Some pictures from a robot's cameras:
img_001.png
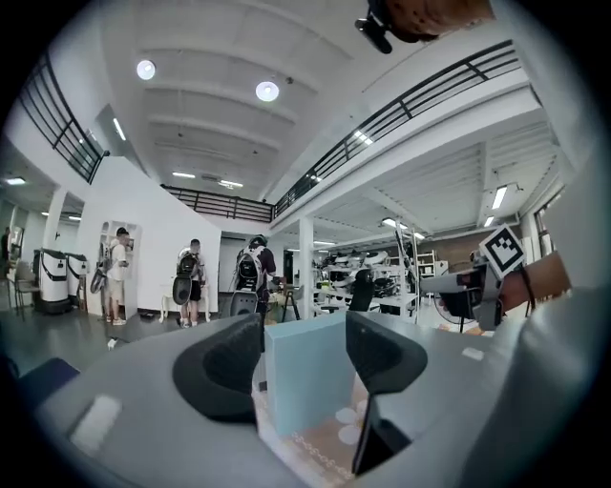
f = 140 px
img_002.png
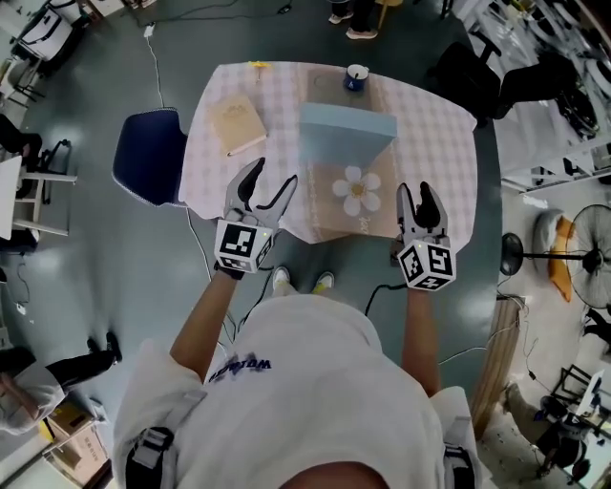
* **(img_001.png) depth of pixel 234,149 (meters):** 5.13
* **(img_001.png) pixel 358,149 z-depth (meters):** 2.39
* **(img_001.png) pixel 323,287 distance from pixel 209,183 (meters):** 7.83
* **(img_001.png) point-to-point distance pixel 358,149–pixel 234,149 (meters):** 5.36
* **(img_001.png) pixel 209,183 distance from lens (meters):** 6.55
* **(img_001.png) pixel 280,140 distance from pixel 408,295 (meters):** 6.45
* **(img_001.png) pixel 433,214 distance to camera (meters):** 3.37
